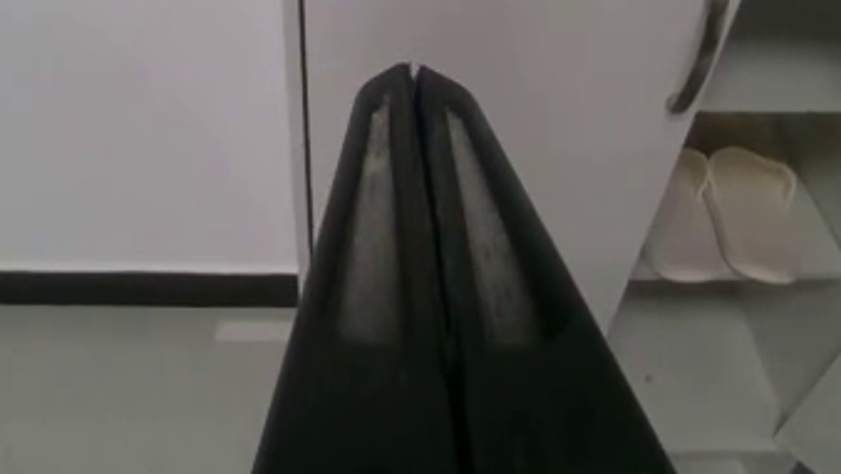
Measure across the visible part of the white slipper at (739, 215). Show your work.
Physical size ≈ 8.4 cm
Edges: (713, 217), (790, 214)
Size in the image = √((790 - 713)² + (217 - 214)²) = 77 px
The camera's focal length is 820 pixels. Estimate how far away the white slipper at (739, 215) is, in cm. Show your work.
Distance from the camera = focal length · physical size / size in the image = 820 · 8.4 / 77 = 89.5 cm
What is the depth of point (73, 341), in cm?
117.9
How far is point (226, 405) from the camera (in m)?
1.12
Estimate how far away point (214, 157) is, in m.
1.02
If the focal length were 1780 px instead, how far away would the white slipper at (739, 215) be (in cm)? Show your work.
Distance from the camera = focal length · physical size / size in the image = 1780 · 8.4 / 77 = 194.2 cm
